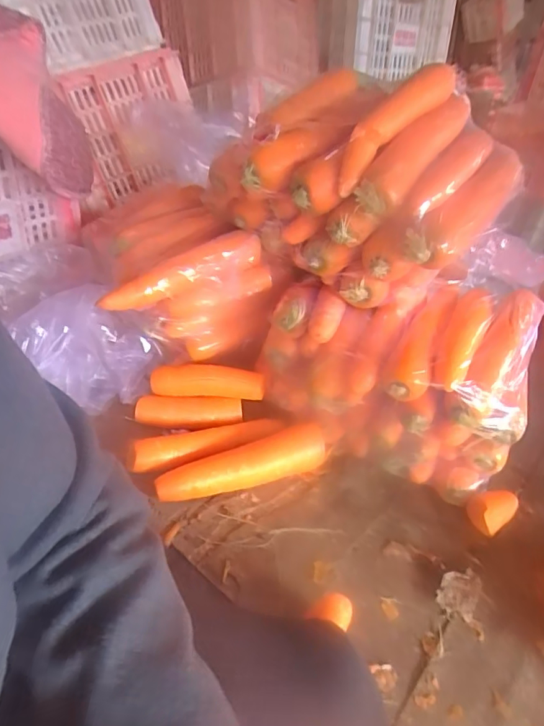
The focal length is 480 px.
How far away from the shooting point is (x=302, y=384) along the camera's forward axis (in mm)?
614

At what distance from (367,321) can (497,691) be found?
1.351 feet

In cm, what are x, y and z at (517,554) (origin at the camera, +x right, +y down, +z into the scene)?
(28.5, 22.2, 56.1)

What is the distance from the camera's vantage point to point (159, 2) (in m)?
1.163

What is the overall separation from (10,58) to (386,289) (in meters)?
0.572

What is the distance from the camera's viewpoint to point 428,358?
0.556 metres

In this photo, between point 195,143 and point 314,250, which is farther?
point 195,143

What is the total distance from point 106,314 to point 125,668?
58.9cm

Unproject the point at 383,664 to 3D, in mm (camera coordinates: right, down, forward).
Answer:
(108, 291, 467)

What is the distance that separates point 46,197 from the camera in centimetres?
74.0

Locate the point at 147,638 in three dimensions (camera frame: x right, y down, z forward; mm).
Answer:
(-66, 146, 257)

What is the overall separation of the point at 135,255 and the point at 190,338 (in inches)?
5.54

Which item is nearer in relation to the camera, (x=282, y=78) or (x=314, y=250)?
(x=314, y=250)

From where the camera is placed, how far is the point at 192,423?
676 mm

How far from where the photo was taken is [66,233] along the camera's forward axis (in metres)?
0.817

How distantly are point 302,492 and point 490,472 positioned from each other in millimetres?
231

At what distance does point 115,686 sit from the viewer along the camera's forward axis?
0.230 m

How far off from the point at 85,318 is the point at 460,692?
62.6 centimetres

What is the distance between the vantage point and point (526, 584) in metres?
0.535

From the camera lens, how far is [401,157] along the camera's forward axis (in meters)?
0.510

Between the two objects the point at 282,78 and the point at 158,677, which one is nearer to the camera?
the point at 158,677

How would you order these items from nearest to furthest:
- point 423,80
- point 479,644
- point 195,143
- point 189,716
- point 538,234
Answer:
1. point 189,716
2. point 479,644
3. point 423,80
4. point 195,143
5. point 538,234

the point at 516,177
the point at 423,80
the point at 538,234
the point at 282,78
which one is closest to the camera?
the point at 516,177
